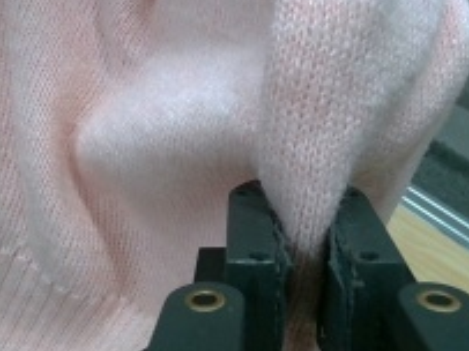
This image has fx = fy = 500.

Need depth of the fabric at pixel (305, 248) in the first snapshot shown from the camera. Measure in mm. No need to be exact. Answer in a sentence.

The fabric at pixel (305, 248) in the first snapshot shown sits about 94 millimetres away.

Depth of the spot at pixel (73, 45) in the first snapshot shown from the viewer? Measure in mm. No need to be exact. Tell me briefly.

Roughly 151 millimetres.

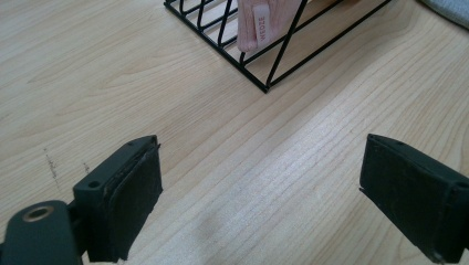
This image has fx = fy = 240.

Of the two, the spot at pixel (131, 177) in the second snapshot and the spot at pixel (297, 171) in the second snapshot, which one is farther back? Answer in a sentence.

The spot at pixel (297, 171) in the second snapshot, it's more distant.

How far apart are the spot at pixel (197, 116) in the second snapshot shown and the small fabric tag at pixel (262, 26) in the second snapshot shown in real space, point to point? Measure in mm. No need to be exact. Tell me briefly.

Roughly 80 millimetres.

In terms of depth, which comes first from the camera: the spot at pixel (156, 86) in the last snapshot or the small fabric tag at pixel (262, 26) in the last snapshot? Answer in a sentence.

The small fabric tag at pixel (262, 26) in the last snapshot is closest.

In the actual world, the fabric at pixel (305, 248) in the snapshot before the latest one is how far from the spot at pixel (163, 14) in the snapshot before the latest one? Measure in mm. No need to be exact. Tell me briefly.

83 millimetres or so.

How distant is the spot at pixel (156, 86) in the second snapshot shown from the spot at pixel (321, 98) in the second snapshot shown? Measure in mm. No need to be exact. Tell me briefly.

Looks like 135 millimetres.

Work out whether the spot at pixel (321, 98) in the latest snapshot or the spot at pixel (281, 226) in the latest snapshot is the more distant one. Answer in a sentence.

My answer is the spot at pixel (321, 98) in the latest snapshot.

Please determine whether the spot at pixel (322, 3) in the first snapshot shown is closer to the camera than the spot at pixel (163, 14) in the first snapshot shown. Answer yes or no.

Yes

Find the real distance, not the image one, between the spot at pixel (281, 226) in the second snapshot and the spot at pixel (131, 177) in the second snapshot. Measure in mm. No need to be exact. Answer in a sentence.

It comes to 101 millimetres.

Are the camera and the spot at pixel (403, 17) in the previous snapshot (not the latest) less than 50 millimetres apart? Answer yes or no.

No

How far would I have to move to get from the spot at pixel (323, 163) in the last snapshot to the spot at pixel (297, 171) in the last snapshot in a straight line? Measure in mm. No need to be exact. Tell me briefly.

roughly 18 millimetres

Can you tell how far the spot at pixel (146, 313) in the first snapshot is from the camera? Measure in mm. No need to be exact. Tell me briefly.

Roughly 173 millimetres from the viewpoint.

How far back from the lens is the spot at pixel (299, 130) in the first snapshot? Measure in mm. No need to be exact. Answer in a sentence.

Its depth is about 90 millimetres.

